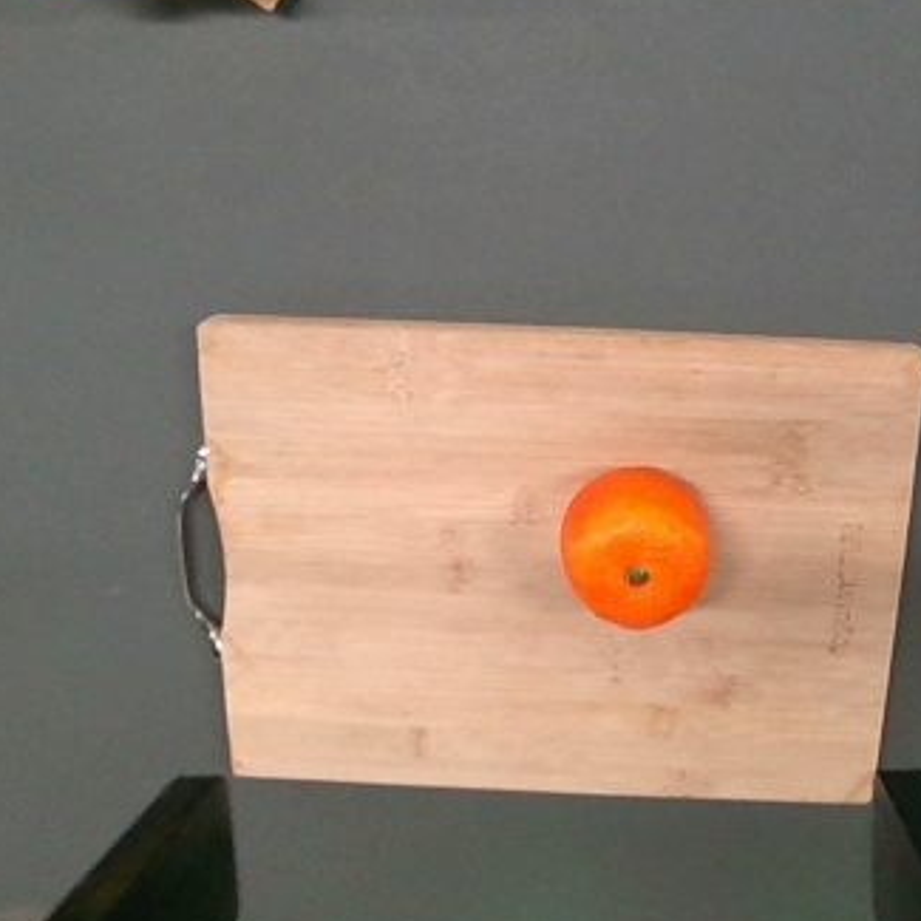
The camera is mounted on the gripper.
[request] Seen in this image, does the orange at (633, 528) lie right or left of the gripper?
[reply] right
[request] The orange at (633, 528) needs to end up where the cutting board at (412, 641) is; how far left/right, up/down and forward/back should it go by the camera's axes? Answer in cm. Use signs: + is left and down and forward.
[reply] [+10.8, +6.3, +7.9]
